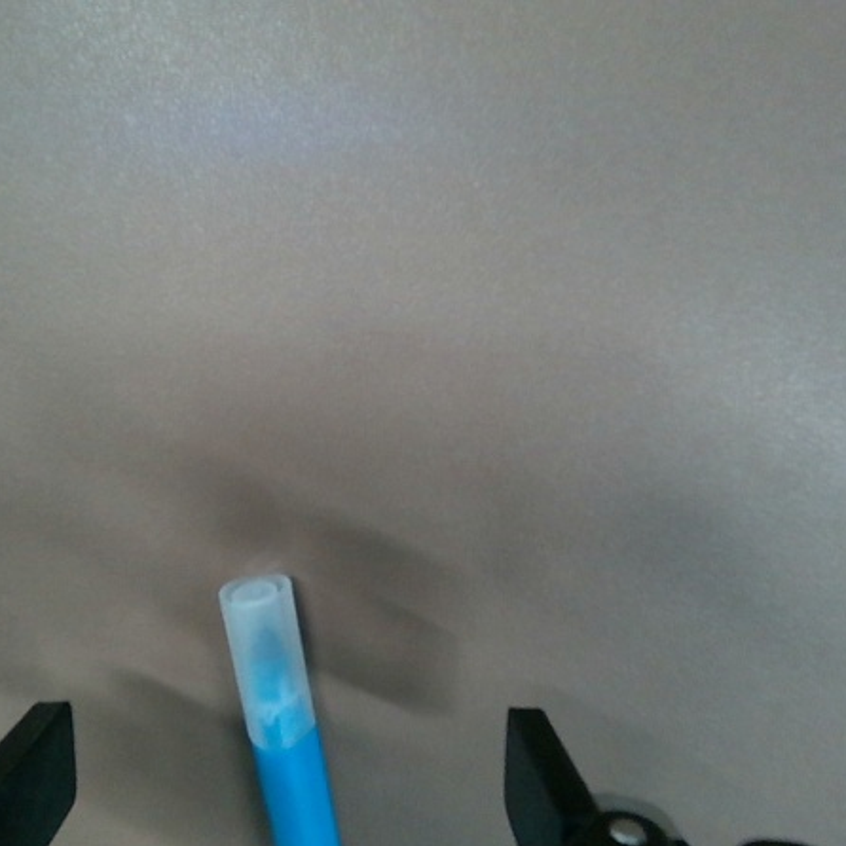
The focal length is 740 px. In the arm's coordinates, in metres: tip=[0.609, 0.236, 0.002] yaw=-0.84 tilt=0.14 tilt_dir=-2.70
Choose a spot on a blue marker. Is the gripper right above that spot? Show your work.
Blue marker: at (302, 807)
Where the gripper would land: (297, 725)
Error right in the image ≈ 0.000 m
Error up in the image ≈ -0.021 m
Image right, in the arm's axes = (cos(yaw), sin(yaw)) = (cos(-0.84), sin(-0.84)) = (0.667, -0.745)
Image up, in the arm's axes = (-sin(yaw), cos(yaw)) = (0.745, 0.667)
Move = error right · image right + error up · image up = 0.000 · (0.667, -0.745) + (-0.021) · (0.745, 0.667) = (-0.016, -0.014) m
Target = tip + move = (0.609, 0.236) + (-0.016, -0.014) = (0.593, 0.222) m
Length of the move = √((-0.016)² + (-0.014)²) = 0.021 m
Lined up (within 0.02 m)? 0.021 ≥ 0.02, so no
